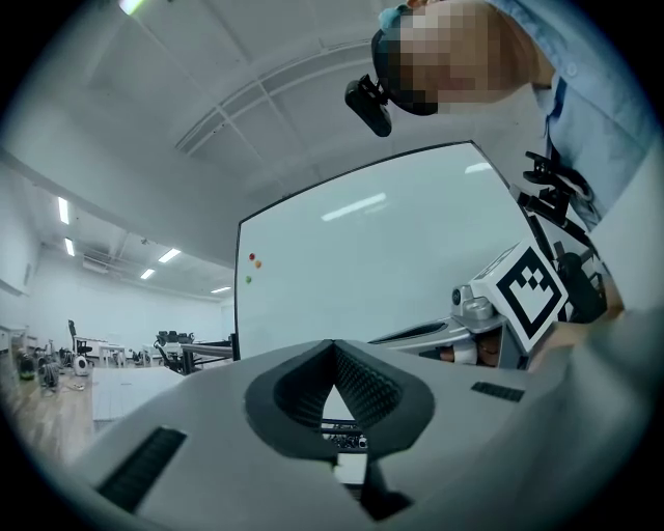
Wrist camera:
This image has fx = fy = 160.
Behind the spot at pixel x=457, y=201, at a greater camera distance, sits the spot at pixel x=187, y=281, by 4057 mm.
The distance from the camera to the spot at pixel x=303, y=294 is 521 mm.
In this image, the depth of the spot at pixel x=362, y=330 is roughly 422 mm.
